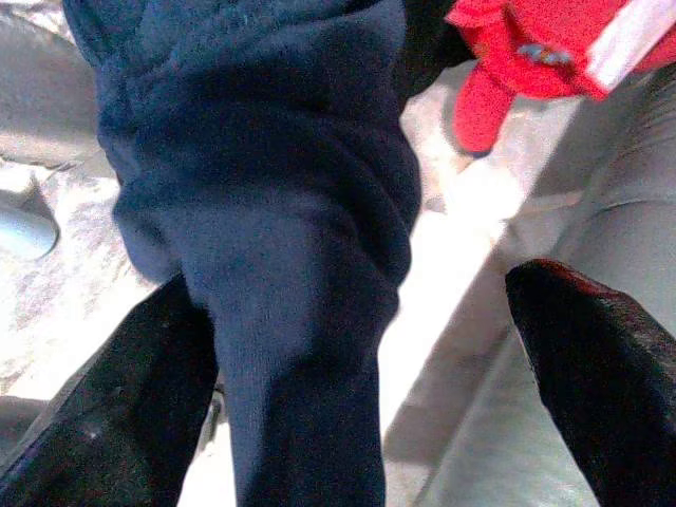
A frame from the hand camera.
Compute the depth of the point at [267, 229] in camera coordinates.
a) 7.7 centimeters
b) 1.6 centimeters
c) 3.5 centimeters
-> a)
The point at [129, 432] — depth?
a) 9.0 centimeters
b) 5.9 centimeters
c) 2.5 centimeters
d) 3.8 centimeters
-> b)
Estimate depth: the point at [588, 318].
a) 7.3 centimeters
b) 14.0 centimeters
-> a)
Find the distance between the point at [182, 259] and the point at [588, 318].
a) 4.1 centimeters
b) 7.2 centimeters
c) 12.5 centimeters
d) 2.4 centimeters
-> b)
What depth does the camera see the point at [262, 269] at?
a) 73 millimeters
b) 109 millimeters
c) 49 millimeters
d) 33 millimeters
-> a)
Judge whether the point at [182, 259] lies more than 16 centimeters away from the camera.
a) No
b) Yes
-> a)
